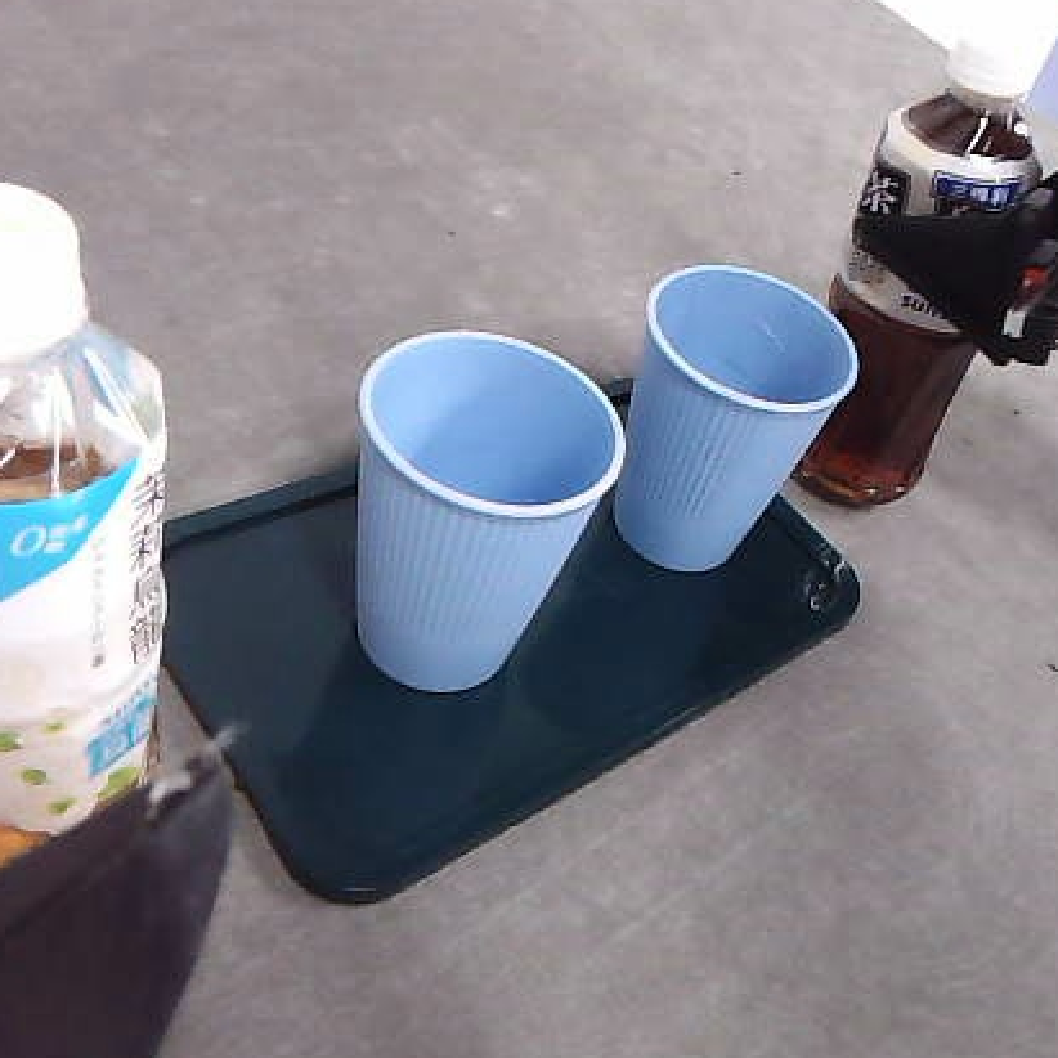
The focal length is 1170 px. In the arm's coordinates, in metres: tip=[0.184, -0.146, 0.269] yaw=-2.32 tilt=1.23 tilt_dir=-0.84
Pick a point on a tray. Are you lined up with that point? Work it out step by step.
Tray: pixel (377, 781)
Going straight down, the gripper lands: below the picture
Gap right in the picture ≈ -0.039 m
Gap up in the picture ≈ 0.161 m
Picture right, in the arm's axes = (cos(yaw), sin(yaw)) = (cos(-2.32), sin(-2.32)) = (-0.681, -0.732)
Picture up, in the arm's axes = (-sin(yaw), cos(yaw)) = (0.732, -0.681)
Move = gap right · picture right + gap up · picture up = -0.039 · (-0.681, -0.732) + 0.161 · (0.732, -0.681) = (0.144, -0.081) m
New position = tip + move = (0.184, -0.146) + (0.144, -0.081) = (0.328, -0.227) m
Distance to move = √(0.144² + (-0.081)²) = 0.165 m
Lined up (within 0.02 m)? 0.165 ≥ 0.02, so no
